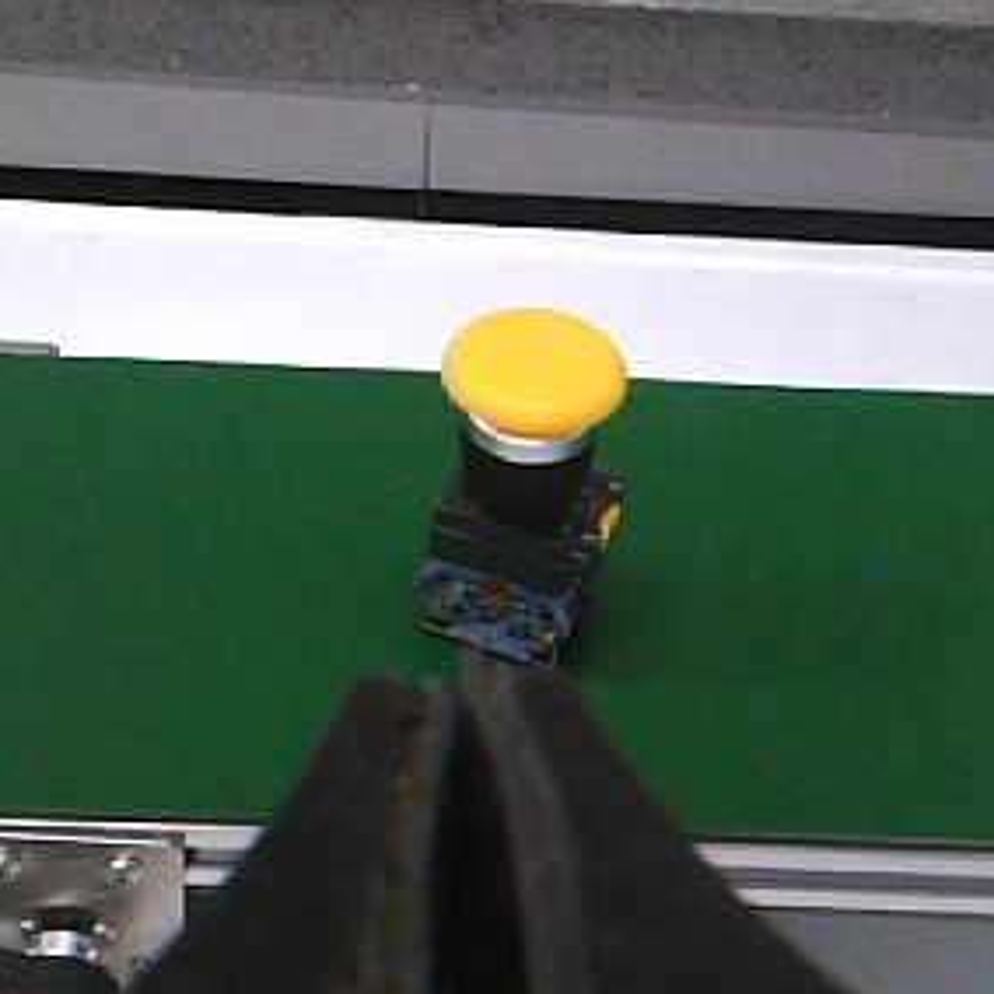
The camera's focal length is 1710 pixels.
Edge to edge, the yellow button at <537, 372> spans 3.6 cm.
